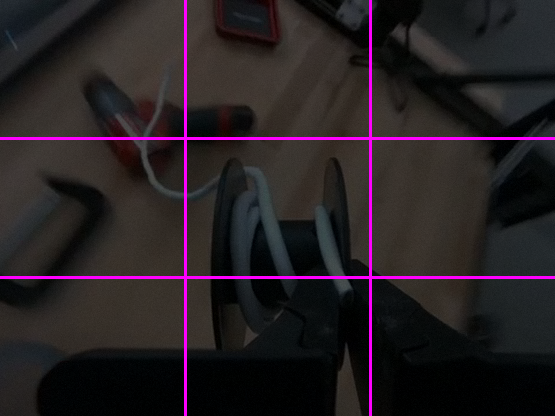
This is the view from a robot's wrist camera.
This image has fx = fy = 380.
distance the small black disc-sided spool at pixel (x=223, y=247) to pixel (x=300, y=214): 45 centimetres.
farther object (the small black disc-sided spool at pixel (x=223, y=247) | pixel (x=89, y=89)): Pixel (x=89, y=89).
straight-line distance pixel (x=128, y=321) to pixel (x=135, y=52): 39 centimetres.
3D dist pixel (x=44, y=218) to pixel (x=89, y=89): 17 centimetres.
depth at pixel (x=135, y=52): 57 centimetres.
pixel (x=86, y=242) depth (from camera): 45 centimetres.
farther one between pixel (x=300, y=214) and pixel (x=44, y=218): Pixel (x=300, y=214).
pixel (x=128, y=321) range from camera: 44 centimetres.
